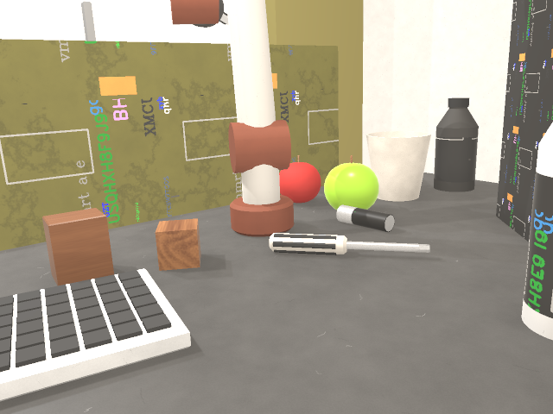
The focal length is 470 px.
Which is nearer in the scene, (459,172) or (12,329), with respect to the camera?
(12,329)

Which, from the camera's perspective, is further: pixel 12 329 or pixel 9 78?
pixel 9 78

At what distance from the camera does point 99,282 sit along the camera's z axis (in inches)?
15.22

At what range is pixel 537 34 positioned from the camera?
463 mm

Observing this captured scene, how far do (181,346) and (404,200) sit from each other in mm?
452

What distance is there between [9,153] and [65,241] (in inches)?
14.34

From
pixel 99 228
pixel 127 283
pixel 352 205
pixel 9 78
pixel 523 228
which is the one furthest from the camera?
pixel 9 78

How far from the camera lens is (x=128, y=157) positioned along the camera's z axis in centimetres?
79.8

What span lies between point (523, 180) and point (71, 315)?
17.77 inches

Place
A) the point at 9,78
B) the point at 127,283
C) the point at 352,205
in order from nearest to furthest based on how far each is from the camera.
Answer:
1. the point at 127,283
2. the point at 352,205
3. the point at 9,78

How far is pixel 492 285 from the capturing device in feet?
1.284

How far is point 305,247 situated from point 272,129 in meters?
0.143

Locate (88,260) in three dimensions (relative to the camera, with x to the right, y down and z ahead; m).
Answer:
(-0.170, 0.048, 0.429)

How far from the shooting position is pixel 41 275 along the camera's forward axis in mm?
452

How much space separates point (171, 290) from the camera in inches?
16.05

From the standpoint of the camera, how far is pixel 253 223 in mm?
536

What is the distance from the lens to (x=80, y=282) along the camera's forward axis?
1.274ft

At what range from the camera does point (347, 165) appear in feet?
1.994

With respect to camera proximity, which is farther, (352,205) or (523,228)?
(352,205)

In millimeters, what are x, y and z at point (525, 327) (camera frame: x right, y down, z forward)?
(171, 83, 325)

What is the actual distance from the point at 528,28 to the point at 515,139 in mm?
115

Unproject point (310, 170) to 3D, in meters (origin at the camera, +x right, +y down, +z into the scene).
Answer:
(0.048, -0.052, 0.667)

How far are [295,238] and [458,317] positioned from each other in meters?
0.183
